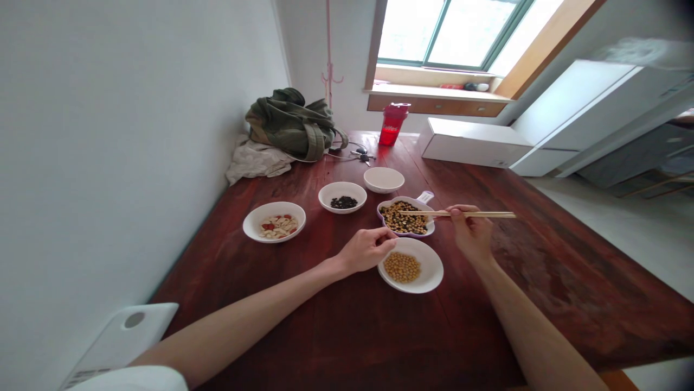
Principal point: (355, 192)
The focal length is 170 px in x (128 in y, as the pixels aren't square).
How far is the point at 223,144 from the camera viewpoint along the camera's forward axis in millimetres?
488

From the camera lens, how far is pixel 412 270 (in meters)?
0.340

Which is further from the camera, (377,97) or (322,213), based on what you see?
(377,97)

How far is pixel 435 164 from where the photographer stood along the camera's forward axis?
0.660 m

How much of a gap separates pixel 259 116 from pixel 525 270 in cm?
86.5

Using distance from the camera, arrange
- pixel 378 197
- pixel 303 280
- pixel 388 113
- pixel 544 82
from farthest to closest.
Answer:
1. pixel 544 82
2. pixel 388 113
3. pixel 378 197
4. pixel 303 280

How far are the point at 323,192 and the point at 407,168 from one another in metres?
0.350

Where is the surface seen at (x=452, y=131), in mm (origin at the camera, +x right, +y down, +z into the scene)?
(360, -298, 636)

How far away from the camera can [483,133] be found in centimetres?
64.9

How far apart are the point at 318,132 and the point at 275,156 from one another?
0.167m

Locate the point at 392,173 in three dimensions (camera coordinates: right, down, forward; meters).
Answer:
(0.108, -0.074, 0.508)

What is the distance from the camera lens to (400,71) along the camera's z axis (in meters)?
1.877

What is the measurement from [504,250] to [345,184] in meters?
0.433

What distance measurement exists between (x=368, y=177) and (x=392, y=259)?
281 millimetres

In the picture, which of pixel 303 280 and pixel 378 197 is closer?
pixel 303 280

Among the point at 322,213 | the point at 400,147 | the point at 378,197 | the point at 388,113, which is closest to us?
the point at 322,213

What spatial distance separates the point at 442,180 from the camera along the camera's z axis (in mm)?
589

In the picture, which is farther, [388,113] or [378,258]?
[388,113]

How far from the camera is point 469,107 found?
1.918 metres

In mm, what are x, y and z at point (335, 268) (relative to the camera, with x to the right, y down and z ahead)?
(-34, 171, 292)

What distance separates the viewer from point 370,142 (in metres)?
0.775

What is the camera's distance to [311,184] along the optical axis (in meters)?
0.523

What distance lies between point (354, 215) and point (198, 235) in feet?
1.162
